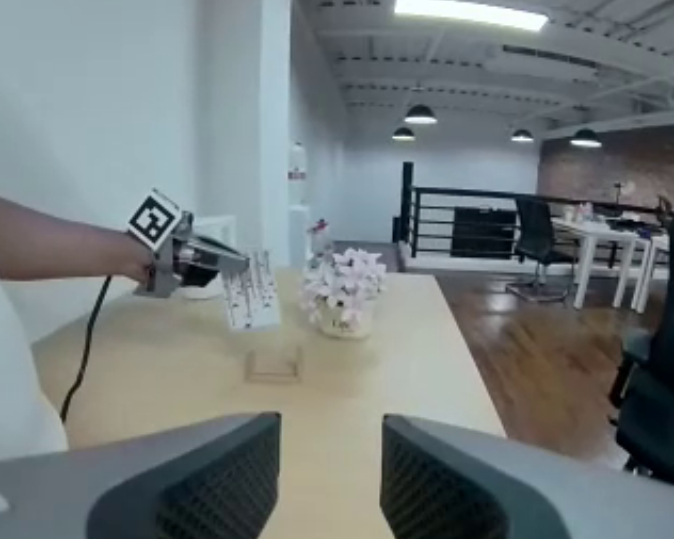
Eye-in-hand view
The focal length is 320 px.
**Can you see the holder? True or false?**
true

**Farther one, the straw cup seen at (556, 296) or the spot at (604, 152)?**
I don't see any straw cup in this image.

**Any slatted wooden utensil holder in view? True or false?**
false

